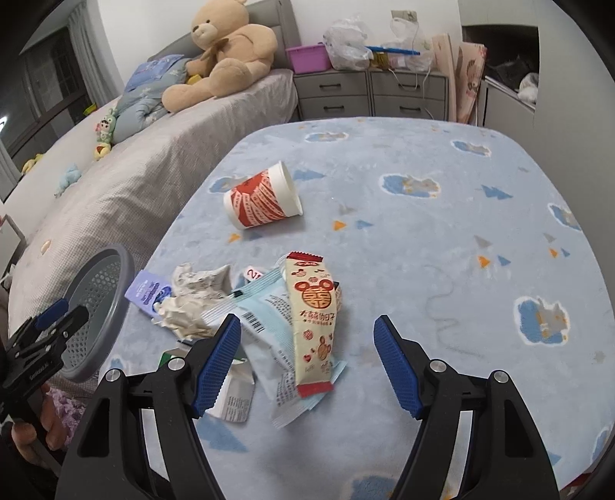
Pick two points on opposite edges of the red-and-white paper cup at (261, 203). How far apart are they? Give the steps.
Real span ≈ 5.7 cm
Edges: (251, 177), (269, 222)
Span in the image = √((269 - 251)² + (222 - 177)²) = 48 px
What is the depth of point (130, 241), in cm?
48.4
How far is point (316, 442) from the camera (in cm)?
13.9
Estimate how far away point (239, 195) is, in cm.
25.7
